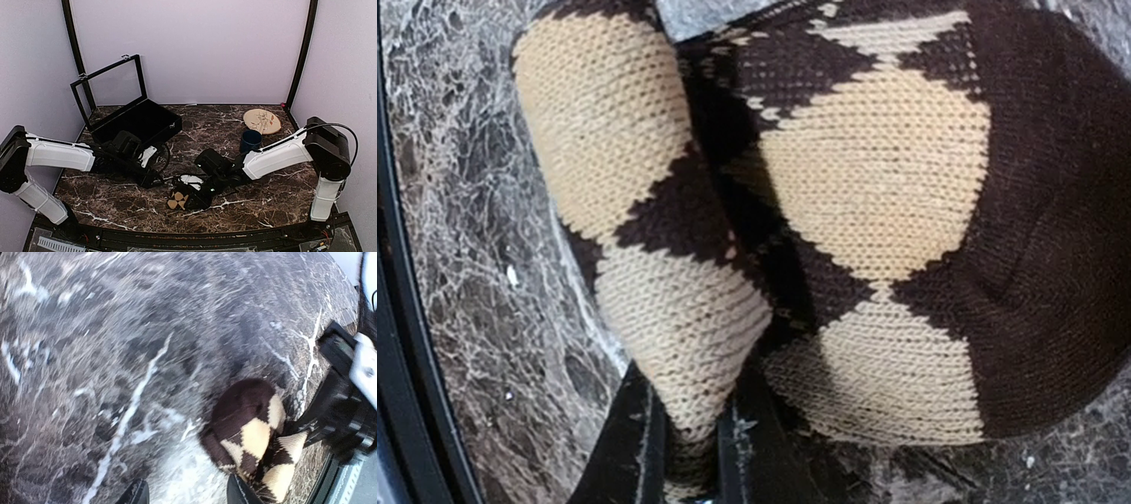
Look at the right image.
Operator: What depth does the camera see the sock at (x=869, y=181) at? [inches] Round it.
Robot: 3 inches
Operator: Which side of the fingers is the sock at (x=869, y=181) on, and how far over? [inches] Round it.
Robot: 1 inch to the right
